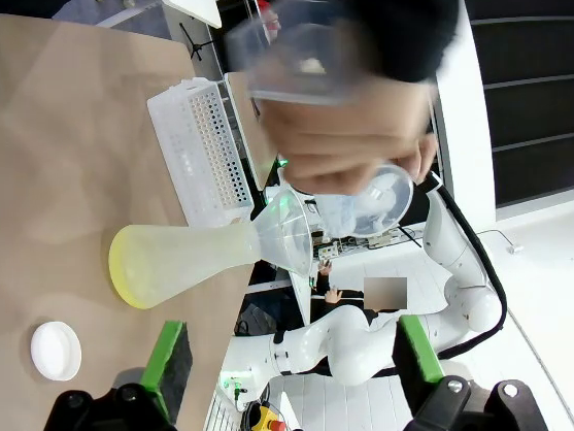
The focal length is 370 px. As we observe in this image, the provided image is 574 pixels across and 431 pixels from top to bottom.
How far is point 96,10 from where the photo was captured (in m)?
1.830

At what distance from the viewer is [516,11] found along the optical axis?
344.5 cm

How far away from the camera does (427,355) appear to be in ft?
0.359

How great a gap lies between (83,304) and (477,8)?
4697 mm

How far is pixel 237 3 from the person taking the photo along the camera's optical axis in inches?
149.01

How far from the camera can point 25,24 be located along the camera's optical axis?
0.291 meters

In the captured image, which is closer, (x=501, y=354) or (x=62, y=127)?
(x=62, y=127)

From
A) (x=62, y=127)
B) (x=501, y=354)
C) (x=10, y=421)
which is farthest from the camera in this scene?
(x=501, y=354)

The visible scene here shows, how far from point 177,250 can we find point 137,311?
0.106m

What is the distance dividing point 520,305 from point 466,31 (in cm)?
306.7

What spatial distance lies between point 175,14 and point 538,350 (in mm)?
4638

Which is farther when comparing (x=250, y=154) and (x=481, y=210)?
(x=481, y=210)

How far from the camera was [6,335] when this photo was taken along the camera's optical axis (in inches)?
8.77

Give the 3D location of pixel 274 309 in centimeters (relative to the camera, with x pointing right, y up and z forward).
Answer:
(-8.4, -63.4, 245.7)

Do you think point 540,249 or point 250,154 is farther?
point 540,249

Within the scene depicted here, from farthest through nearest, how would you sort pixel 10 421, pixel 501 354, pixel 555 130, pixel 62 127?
pixel 555 130
pixel 501 354
pixel 62 127
pixel 10 421

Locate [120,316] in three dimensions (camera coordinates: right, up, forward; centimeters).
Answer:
(-19.0, -11.3, 38.4)

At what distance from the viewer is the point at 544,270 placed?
3.482m

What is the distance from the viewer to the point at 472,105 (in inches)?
154.71

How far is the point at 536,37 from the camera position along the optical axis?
356.2cm

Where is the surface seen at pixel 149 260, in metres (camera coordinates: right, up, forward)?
(-0.154, -0.050, 0.399)

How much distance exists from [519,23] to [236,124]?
4047 millimetres

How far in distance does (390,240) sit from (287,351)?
435.1 centimetres
